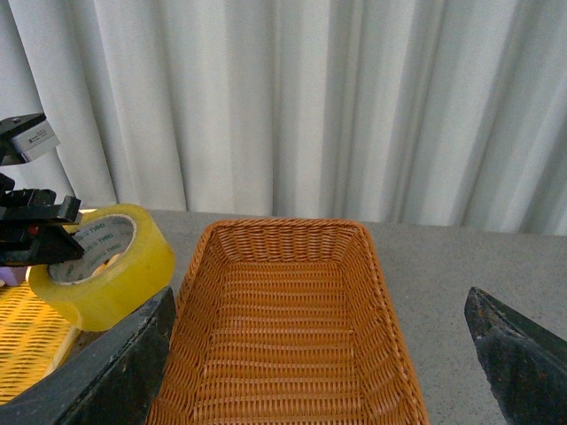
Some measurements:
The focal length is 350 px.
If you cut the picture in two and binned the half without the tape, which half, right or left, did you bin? right
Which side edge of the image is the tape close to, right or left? left
